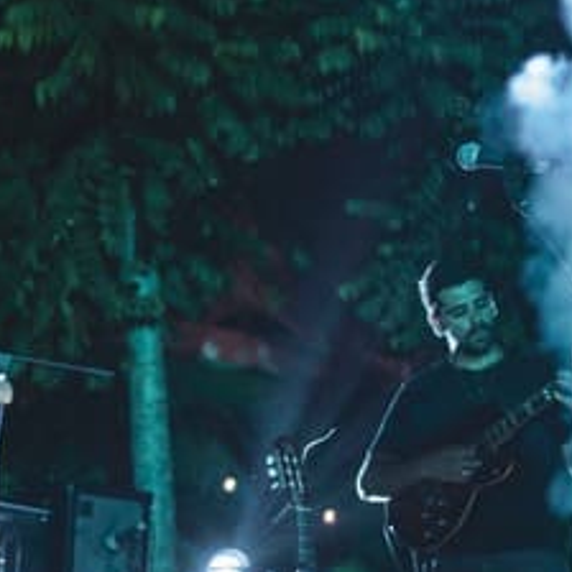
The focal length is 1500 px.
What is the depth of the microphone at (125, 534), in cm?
866.4
